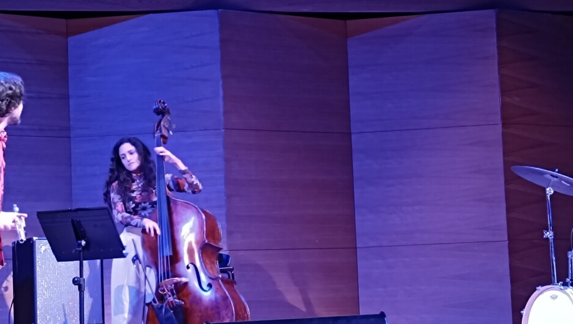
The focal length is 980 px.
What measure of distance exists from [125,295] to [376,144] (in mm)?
2467

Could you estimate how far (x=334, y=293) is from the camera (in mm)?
7240

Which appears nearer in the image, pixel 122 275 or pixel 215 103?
pixel 122 275

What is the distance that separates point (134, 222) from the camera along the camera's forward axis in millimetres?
5691

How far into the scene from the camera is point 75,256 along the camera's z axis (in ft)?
17.4

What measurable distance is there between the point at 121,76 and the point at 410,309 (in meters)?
2.73

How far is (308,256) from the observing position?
7187mm

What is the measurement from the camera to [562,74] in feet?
24.9

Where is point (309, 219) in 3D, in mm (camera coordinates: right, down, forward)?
(174, 429, 7243)

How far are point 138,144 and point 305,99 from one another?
182 centimetres

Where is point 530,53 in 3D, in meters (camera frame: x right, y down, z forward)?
(1.87, -0.83, 7.49)

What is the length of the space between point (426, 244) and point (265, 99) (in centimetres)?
162

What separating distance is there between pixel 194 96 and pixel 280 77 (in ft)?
2.24

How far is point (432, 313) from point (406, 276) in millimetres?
332

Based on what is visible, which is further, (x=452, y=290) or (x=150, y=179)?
(x=452, y=290)

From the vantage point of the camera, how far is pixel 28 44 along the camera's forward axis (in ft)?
23.4

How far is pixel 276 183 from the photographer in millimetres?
7155

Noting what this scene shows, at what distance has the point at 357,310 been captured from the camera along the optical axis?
728 cm

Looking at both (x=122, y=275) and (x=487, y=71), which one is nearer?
(x=122, y=275)

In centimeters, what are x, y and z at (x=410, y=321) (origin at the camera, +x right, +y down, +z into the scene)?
(92, 118, 723)

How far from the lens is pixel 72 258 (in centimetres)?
530
